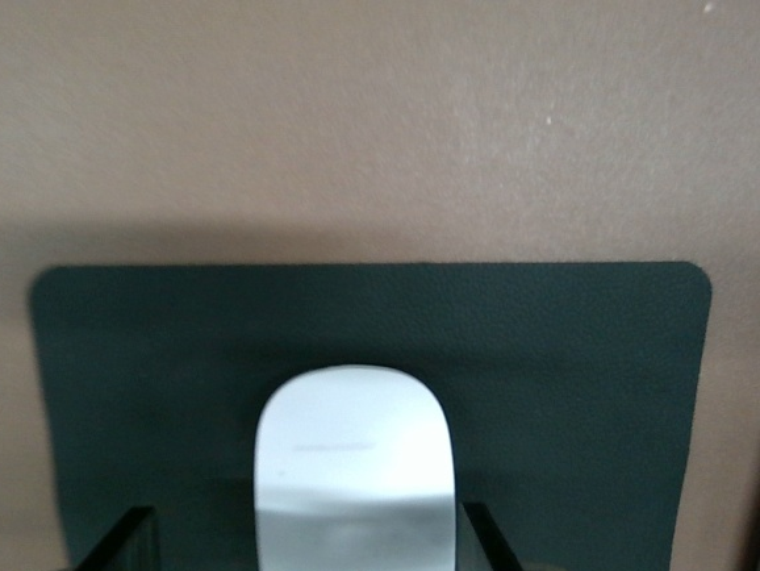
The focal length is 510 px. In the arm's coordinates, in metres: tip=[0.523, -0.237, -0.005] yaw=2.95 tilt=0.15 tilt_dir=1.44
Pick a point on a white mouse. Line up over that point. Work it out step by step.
White mouse: at (355, 494)
Going straight down, the gripper lands at: (311, 514)
Offset right in the image ≈ 0.013 m
Offset up in the image ≈ 0.015 m
Image right, in the arm's axes = (cos(yaw), sin(yaw)) = (cos(2.95), sin(2.95)) = (-0.982, 0.190)
Image up, in the arm's axes = (-sin(yaw), cos(yaw)) = (-0.190, -0.982)
Move = offset right · image right + offset up · image up = 0.013 · (-0.982, 0.190) + 0.015 · (-0.190, -0.982) = (-0.016, -0.012) m
Goal = tip + move = (0.523, -0.237) + (-0.016, -0.012) = (0.507, -0.249) m
Length of the move = √((-0.016)² + (-0.012)²) = 0.02000 m
Already lined up (within 0.02 m)? 0.02000 ≥ 0.02, so no
